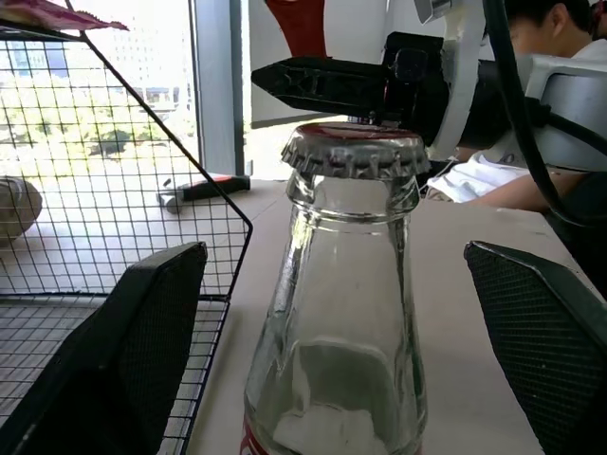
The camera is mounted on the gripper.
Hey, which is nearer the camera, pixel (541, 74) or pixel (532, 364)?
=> Pixel (532, 364)
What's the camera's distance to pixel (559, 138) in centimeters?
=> Approximately 17 centimeters
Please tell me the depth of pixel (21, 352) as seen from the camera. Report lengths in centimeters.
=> Approximately 26 centimeters
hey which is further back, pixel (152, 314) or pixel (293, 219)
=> Pixel (293, 219)
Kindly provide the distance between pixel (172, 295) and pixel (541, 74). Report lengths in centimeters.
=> Approximately 18 centimeters
